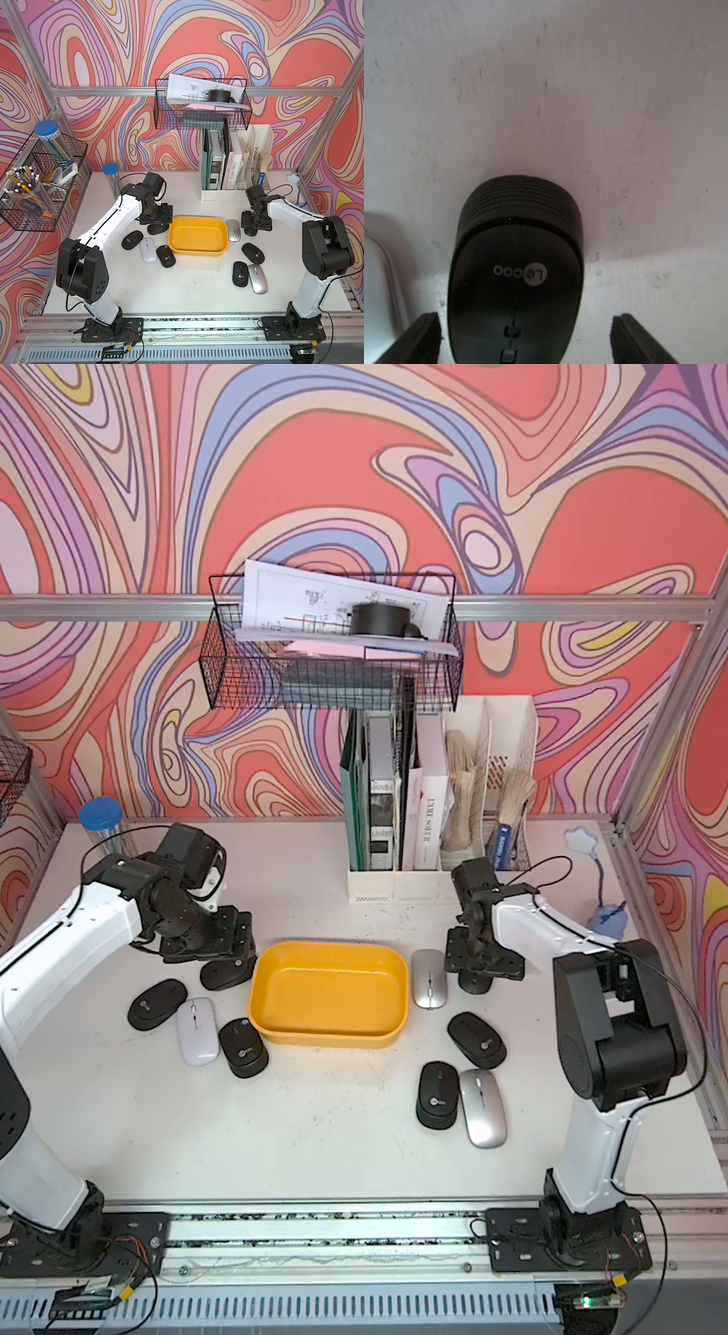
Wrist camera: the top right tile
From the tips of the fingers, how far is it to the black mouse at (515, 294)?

Something like 1.7 cm.

